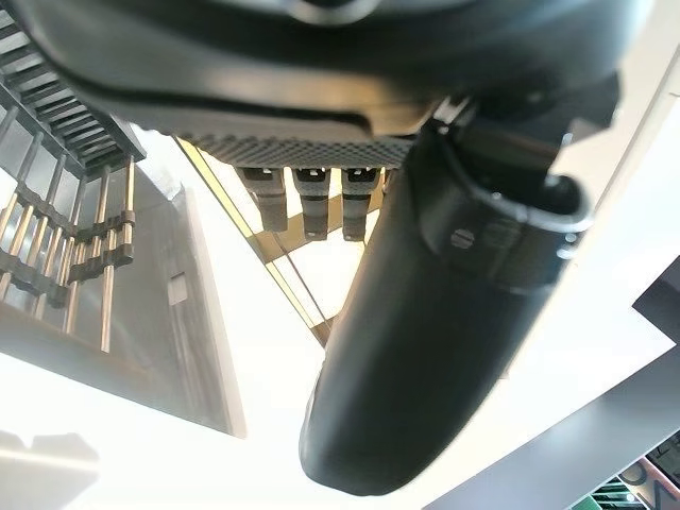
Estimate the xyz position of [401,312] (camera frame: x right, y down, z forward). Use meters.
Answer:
(0.009, 0.009, 0.061)

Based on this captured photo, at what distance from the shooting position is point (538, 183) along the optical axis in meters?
0.052

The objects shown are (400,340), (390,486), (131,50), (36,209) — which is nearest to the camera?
(131,50)

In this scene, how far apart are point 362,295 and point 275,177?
7.5 centimetres

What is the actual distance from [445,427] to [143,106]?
0.084 metres

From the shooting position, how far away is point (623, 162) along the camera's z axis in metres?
0.620

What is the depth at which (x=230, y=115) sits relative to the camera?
0.054 m

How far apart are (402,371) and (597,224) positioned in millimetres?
851

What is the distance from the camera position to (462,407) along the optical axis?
69mm

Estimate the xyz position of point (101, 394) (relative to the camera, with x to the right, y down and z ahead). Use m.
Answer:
(-0.126, 0.063, 0.162)

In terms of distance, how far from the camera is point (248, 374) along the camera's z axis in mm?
371

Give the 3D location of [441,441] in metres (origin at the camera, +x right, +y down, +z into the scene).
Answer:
(0.020, 0.040, 0.075)

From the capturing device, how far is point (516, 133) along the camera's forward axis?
5.1cm

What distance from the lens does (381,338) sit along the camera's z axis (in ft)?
0.214

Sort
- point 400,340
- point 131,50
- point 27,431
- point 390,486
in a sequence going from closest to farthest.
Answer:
1. point 131,50
2. point 400,340
3. point 390,486
4. point 27,431

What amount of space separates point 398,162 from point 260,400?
36.5 cm

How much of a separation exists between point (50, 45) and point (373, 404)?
0.082 metres

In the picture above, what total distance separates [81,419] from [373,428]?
0.148 metres

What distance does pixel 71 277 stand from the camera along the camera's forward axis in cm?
31.6

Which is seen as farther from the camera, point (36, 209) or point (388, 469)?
point (36, 209)

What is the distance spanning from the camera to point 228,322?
1.288 ft

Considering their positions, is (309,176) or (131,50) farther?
(309,176)

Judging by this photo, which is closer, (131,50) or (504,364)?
(131,50)
